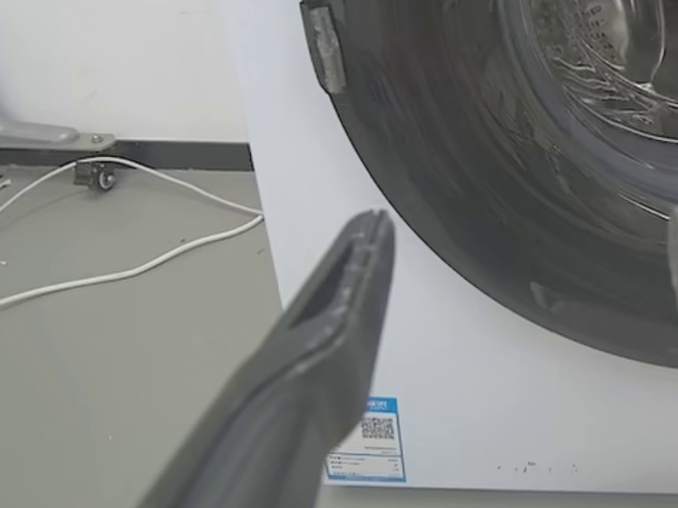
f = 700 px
Question: From pixel [7, 184], how far is pixel [164, 229], in centimetres? Round it. Digits only.
Answer: 33

Question: Give me the depth of pixel [277, 49]. Give it in centimetres. Round it. Digits only.
Answer: 42

Question: Is pixel [621, 171] nearer than 60 cm to the camera or not? Yes or no?
Answer: yes

Question: Give the depth of pixel [164, 229] relative to the camera. Give it in centimetres. Round it. Digits only.
Answer: 115

Question: Tell me which of pixel [150, 39] and pixel [7, 184] is more distant from the lens.
Answer: pixel [7, 184]

Question: ok so pixel [544, 27] and pixel [127, 154], which one is further away from the camera in this shot
Answer: pixel [127, 154]

